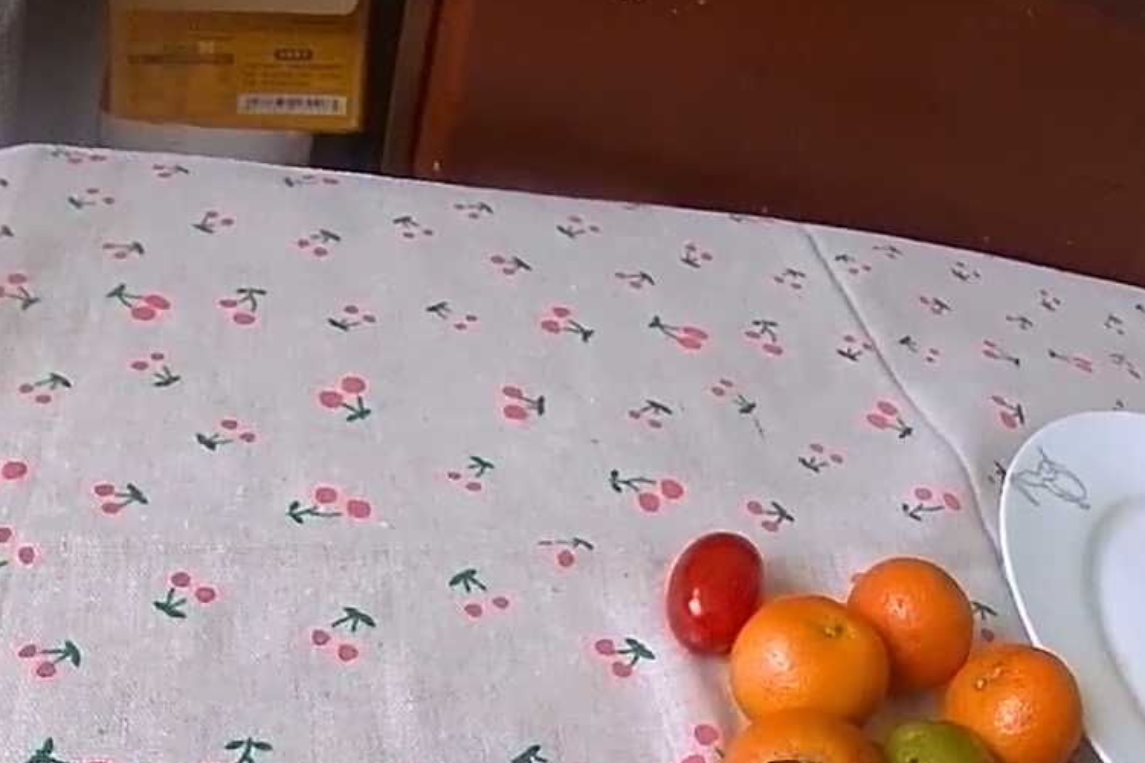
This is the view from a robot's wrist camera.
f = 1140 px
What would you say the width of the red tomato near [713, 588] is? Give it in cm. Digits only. 2.0
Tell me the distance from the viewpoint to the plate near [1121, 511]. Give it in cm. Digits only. 29.6
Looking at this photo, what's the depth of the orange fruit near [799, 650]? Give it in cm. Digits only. 21.4
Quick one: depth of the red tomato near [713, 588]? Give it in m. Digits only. 0.234
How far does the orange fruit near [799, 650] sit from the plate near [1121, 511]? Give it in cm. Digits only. 15.2
